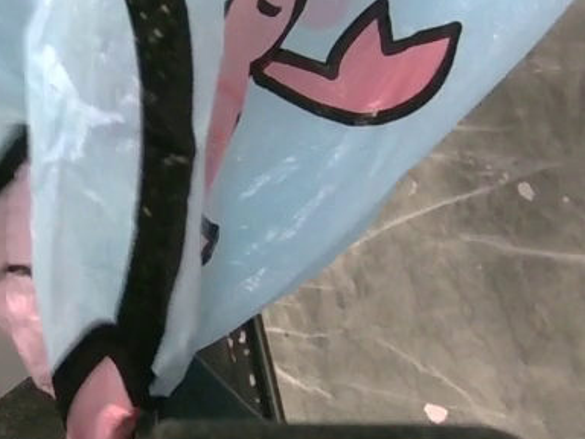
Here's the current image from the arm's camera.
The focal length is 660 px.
- the surface at (159, 273) depth (from camera): 74 millimetres
- the surface at (469, 272) depth (from camera): 314 millimetres
- the surface at (136, 113) depth (from camera): 71 millimetres
- the surface at (466, 166) depth (from camera): 316 millimetres
- the surface at (98, 165) depth (from camera): 71 millimetres
- the surface at (121, 308) depth (from camera): 73 millimetres
- the surface at (81, 191) distance from viewpoint: 71 millimetres
- measured distance the surface at (466, 166) to the surface at (469, 272): 47 millimetres
